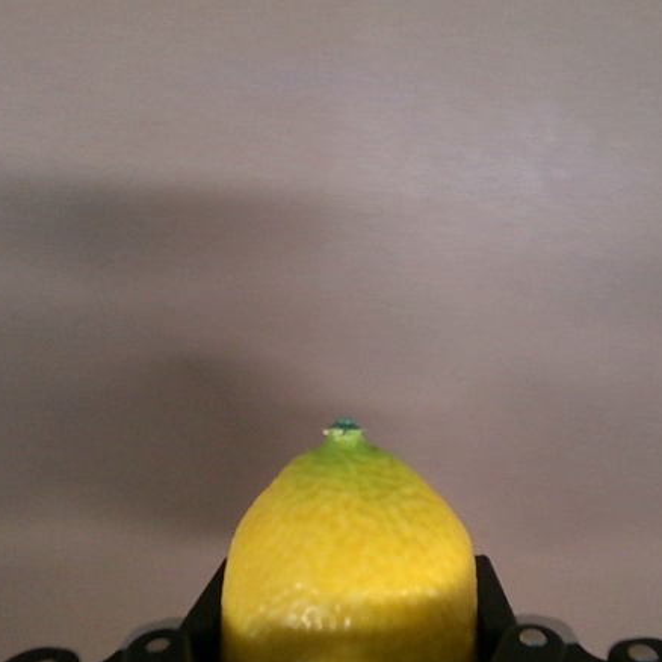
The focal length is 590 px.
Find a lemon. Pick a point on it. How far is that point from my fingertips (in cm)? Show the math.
Where the fingertips would meet: at (358, 578), depth: about 16.4 cm
Lemon: at (351, 588), depth: about 11.4 cm
Forward = object depth - fingertip depth = 11.4 - 16.4 = -5.0 cm
Right of the fingertips: about 0.2 cm
Down from the fingertips: about -1.6 cm
Distance = sqrt(forward^2 + right^2 + down^2) = sqrt((-5.0)^2 + 0.2^2 + (-1.6)^2) = 5.3 cm
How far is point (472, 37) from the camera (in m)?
0.219
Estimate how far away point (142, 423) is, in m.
0.244
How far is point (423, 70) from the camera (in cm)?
22.0
